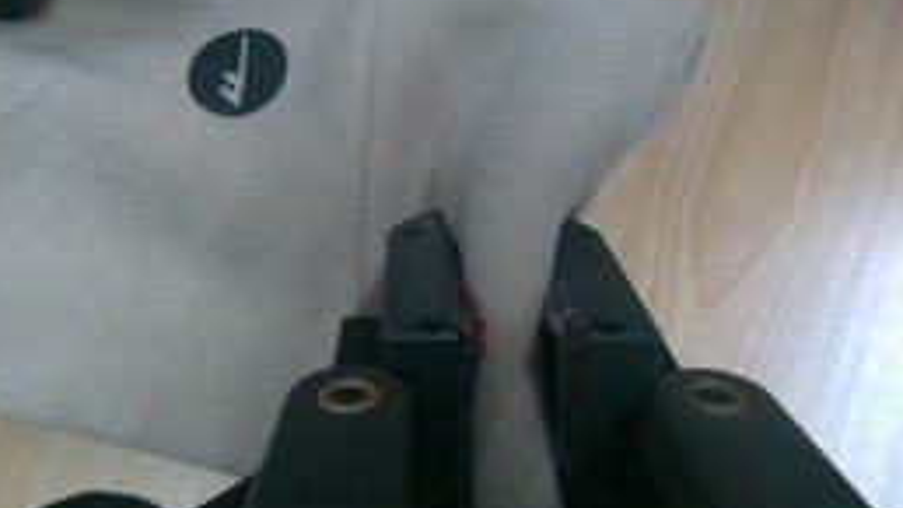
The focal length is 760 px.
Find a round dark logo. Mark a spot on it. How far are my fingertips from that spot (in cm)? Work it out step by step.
Where the fingertips would meet: at (481, 303), depth ≈ 11.4 cm
Round dark logo: at (239, 68), depth ≈ 12.0 cm
Ahead = object depth − fingertip depth = 12.0 − 11.4 = 0.6 cm
Right of the fingertips ≈ -3.8 cm
Down from the fingertips ≈ -3.7 cm
Distance = √(ahead² + right² + down²) = √(0.6² + (-3.8)² + (-3.7)²) = 5.3 cm
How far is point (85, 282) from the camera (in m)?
0.103
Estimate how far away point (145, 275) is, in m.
0.104
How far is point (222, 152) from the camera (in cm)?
11.2
